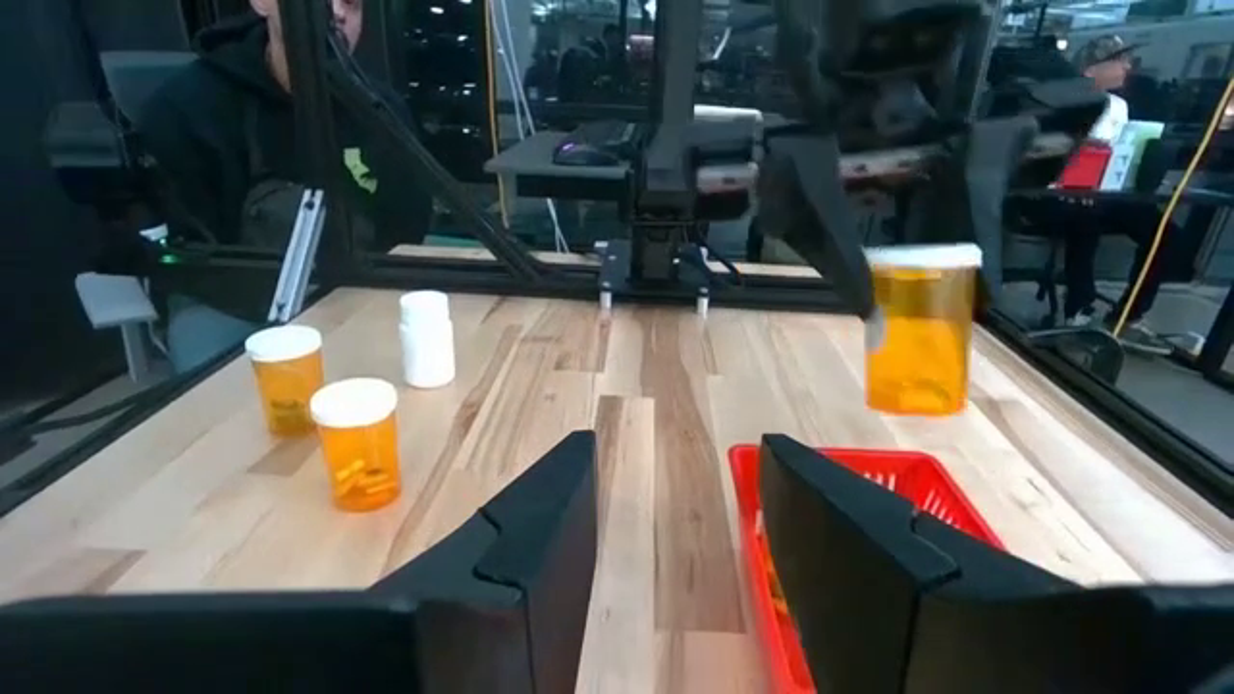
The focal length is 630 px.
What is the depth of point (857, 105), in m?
0.28
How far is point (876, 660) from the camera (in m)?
0.07
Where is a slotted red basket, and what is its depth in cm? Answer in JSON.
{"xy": [907, 471], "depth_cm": 33.6}
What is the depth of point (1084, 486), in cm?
41.4
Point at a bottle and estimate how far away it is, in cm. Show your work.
Position in the image: (427, 326)
Endpoints: (423, 291), (429, 385)
Size in pixels = sqrt((429 - 423)**2 + (385 - 291)**2) = 94 px
Real size ~ 7.5 cm
Distance = focal length * real size / size in pixels = 630 * 7.5 / 94 = 50.3 cm
